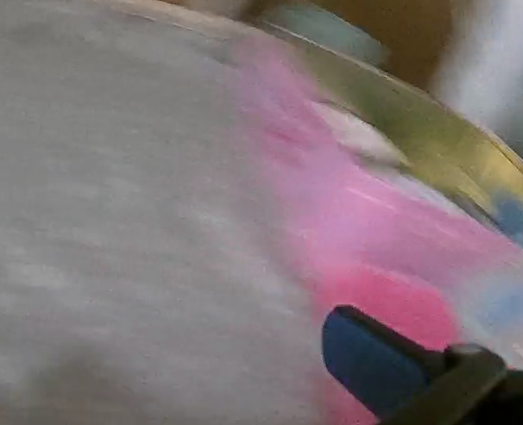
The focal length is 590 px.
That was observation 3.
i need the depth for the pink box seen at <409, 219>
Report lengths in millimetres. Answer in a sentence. The pink box seen at <409, 219> appears at a camera distance of 290 mm.
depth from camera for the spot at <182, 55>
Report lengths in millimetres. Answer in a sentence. The image puts the spot at <182, 55> at a depth of 543 mm.
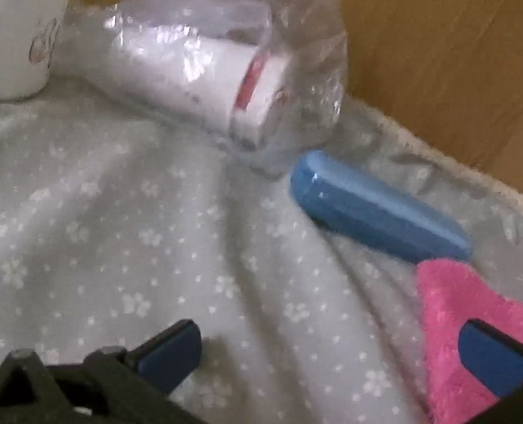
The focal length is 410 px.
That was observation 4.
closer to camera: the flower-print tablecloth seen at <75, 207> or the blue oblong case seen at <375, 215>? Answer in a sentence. Of the flower-print tablecloth seen at <75, 207> and the blue oblong case seen at <375, 215>, nearest the camera position is the flower-print tablecloth.
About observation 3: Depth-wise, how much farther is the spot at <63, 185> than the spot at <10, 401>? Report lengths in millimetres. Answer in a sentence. Compared with the spot at <10, 401>, the spot at <63, 185> is farther from the lens by 116 mm.
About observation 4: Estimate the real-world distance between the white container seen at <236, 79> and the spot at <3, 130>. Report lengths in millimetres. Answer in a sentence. The real-world distance between the white container seen at <236, 79> and the spot at <3, 130> is approximately 161 mm.
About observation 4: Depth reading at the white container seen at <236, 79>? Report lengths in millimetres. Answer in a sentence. The range from the camera to the white container seen at <236, 79> is 280 mm.
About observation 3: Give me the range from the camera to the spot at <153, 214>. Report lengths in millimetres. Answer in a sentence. The estimated depth of the spot at <153, 214> from the camera is 307 mm.
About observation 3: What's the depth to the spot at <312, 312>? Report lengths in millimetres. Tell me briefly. The depth at the spot at <312, 312> is 300 mm.
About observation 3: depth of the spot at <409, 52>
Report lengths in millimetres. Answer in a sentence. Relative to the camera, the spot at <409, 52> sits at a depth of 672 mm.
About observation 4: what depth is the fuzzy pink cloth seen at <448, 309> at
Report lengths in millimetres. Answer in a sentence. In camera coordinates, the fuzzy pink cloth seen at <448, 309> has a depth of 199 mm.
